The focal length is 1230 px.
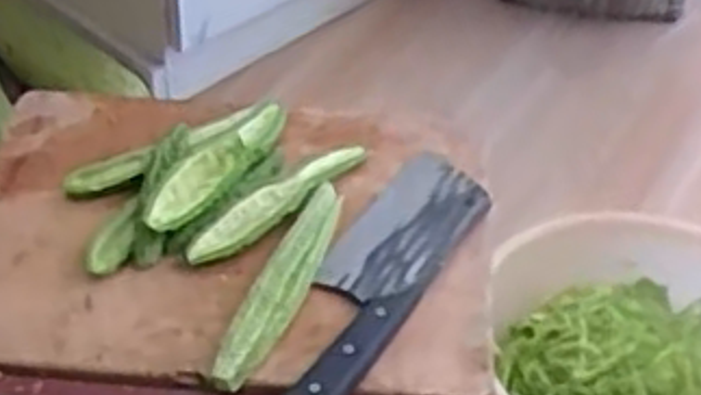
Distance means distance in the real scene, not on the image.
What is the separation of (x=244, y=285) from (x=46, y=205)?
177 mm

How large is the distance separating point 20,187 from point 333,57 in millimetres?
547

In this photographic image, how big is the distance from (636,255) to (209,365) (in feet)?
1.613

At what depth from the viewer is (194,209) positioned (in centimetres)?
89.7

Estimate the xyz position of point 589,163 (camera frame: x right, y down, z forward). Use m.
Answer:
(0.249, -0.036, 1.310)

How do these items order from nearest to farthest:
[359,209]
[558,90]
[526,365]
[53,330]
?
[53,330] → [359,209] → [526,365] → [558,90]

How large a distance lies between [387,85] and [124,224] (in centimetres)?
57.6

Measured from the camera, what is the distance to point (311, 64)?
141.7 centimetres

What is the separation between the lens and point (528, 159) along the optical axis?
1320 millimetres

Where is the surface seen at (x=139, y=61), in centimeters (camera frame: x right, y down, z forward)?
(-22.6, -14.6, 131.1)

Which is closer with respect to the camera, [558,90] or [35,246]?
[35,246]

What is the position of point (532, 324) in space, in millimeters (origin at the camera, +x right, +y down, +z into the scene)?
(156, 109, 1084)

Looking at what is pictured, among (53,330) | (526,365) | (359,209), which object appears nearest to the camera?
(53,330)

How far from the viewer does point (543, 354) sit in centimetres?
105.8

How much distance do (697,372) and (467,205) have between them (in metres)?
0.271

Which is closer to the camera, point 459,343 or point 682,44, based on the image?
point 459,343

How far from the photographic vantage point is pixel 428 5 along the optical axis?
1532 mm

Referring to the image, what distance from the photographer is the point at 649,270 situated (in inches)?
45.37

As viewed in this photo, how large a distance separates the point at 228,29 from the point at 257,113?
390mm

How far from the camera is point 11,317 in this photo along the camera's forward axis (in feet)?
2.762

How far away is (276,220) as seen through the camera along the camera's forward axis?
0.910 m

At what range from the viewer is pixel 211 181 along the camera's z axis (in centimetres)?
91.6
